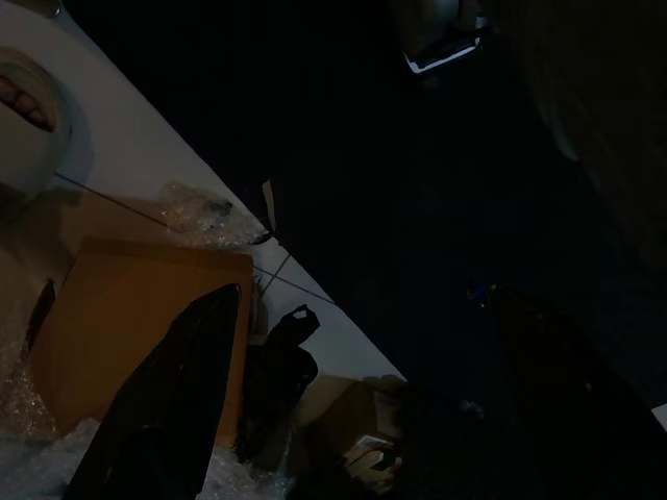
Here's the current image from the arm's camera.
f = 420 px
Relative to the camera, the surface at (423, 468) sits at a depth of 898 millimetres.
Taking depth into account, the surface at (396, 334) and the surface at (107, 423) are 897 millimetres apart.
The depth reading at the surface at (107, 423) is 68 millimetres.
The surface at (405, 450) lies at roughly 908 millimetres from the camera.
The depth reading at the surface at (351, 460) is 932 millimetres.
